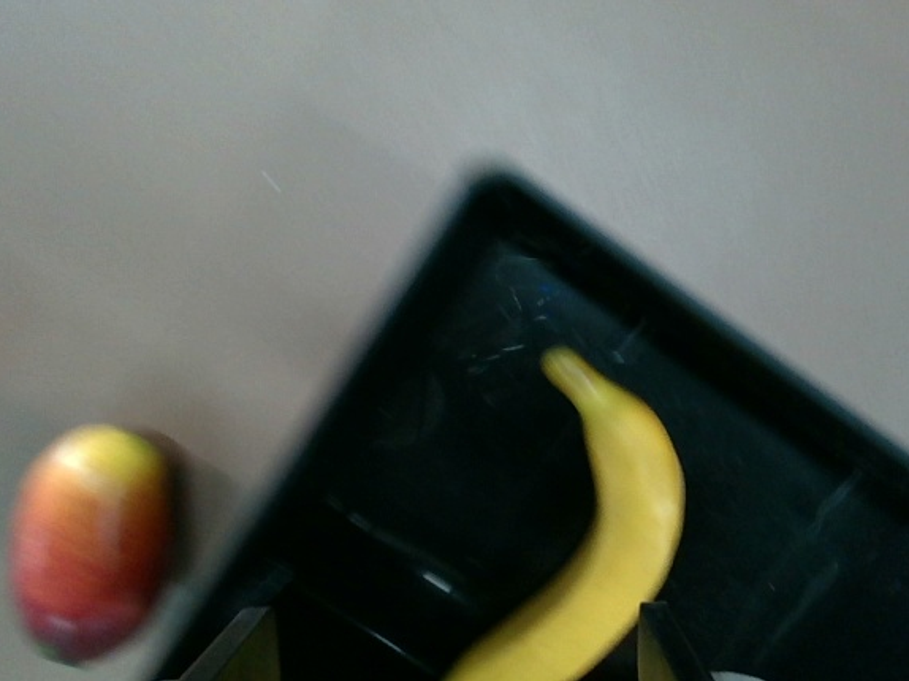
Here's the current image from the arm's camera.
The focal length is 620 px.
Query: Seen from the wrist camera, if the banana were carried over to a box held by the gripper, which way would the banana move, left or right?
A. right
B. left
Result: B
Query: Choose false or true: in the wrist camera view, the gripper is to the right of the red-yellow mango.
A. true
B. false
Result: A
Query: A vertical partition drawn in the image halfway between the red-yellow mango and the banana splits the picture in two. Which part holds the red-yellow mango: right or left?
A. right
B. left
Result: B
